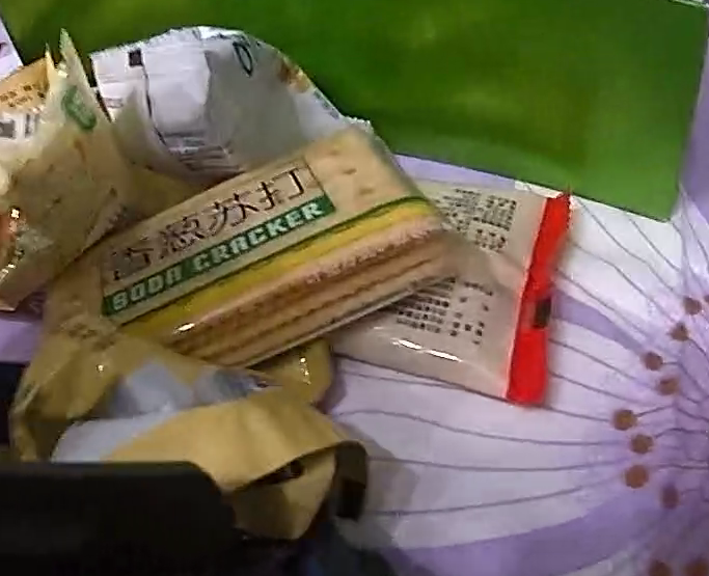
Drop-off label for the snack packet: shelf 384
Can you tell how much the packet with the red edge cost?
No, I can't tell its price from the photo.
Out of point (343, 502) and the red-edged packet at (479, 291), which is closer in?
Point (343, 502).
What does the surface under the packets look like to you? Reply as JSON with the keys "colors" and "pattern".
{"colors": ["white", "purple"], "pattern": "floral"}
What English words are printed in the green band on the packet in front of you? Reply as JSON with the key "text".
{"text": "SODA CRACKER"}
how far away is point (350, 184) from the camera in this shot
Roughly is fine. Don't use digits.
Sixteen centimetres.
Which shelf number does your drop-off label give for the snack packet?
Shelf 384
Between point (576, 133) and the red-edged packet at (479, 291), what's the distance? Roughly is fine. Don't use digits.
Six centimetres.
